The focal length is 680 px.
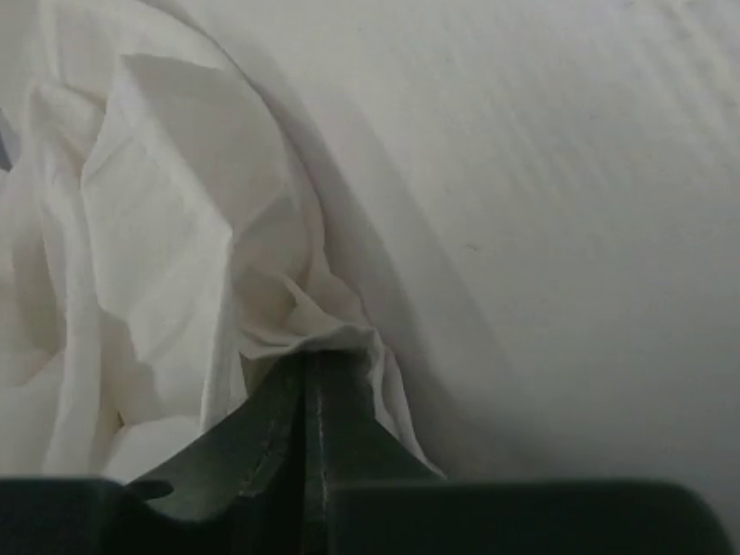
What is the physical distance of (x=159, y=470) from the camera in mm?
82

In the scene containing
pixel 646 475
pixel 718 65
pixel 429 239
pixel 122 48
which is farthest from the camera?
pixel 122 48

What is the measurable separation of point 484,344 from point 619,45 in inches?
1.90

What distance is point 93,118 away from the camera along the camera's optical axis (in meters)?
0.18

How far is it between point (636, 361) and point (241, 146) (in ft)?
0.28

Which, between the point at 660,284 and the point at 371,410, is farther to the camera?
the point at 371,410

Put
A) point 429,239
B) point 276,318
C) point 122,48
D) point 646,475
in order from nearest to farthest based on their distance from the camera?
point 646,475 < point 429,239 < point 276,318 < point 122,48

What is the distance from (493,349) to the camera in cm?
10.6

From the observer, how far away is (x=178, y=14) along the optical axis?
0.522 ft

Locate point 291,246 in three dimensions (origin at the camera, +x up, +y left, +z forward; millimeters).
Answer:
(6, 16, 134)

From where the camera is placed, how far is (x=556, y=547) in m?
0.03

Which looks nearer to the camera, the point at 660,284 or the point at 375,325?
the point at 660,284

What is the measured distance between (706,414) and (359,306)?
2.67 inches

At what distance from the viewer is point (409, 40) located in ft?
0.33

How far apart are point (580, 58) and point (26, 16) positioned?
0.596ft

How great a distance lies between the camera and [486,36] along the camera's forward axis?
0.09 metres

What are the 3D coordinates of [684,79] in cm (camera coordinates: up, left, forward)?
(2.1, -3.3, 7.2)

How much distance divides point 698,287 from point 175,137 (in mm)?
102

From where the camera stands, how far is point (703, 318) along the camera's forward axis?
7.8cm

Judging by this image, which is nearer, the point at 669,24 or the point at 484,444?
the point at 669,24

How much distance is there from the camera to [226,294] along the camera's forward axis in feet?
0.43

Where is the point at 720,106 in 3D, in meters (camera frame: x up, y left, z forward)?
(0.017, -0.036, 0.070)

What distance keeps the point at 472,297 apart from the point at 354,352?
0.112 feet
